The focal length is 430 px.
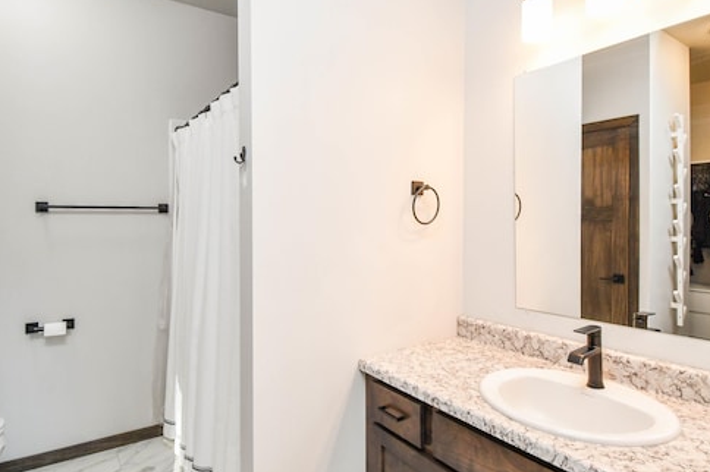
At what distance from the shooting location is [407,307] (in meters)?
1.61

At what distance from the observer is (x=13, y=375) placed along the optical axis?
2.30m

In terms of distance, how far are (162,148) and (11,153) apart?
0.74m

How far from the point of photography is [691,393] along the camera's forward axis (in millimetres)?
1130

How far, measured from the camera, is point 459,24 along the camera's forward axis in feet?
5.67

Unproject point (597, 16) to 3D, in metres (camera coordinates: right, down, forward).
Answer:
(0.78, -0.70, 1.33)

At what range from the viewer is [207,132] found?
1.98m

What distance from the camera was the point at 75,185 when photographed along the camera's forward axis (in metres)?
2.44

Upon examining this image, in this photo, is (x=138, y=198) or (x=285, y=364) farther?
(x=138, y=198)

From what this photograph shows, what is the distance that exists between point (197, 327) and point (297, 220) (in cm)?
99

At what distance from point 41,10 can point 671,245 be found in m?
3.12

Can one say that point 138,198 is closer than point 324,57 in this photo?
No

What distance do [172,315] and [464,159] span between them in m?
1.82

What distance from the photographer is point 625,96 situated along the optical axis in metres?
1.31

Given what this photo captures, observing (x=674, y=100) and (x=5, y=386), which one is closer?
(x=674, y=100)

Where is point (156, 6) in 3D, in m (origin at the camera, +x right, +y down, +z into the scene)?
(-1.23, -1.43, 2.63)

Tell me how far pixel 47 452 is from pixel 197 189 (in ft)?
5.55

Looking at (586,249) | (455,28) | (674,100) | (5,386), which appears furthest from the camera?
(5,386)

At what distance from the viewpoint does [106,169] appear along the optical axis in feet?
8.27

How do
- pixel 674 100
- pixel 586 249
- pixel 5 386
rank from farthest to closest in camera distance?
pixel 5 386
pixel 586 249
pixel 674 100

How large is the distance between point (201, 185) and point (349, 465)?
137 centimetres

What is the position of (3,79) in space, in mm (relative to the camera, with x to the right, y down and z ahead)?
(-1844, -822, 2254)

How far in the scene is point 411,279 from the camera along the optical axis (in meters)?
1.62
